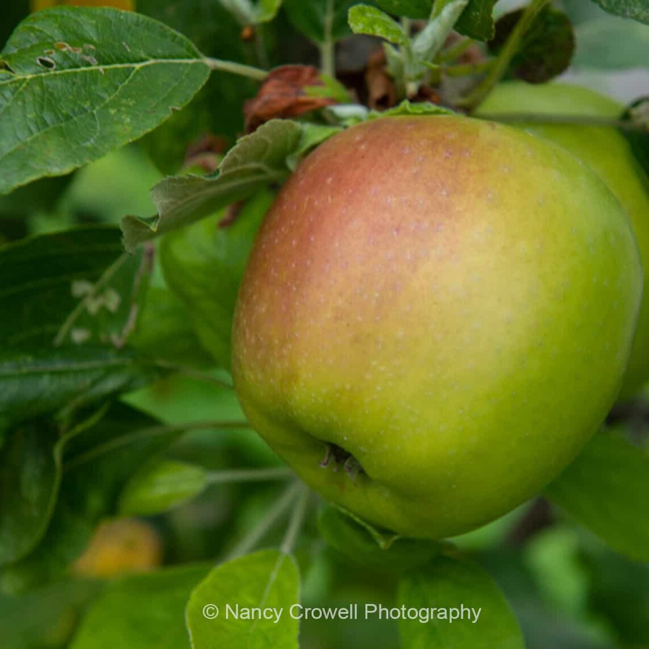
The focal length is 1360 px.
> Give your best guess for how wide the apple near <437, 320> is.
That'd be about 69 millimeters.
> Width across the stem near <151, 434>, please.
I'd estimate 2 millimeters.
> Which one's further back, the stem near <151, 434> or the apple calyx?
Probably the stem.
